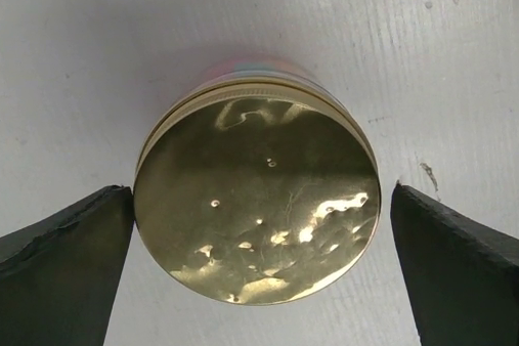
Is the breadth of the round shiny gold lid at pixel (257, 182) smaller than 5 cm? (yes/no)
no

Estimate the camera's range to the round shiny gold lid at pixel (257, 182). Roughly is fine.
14 cm

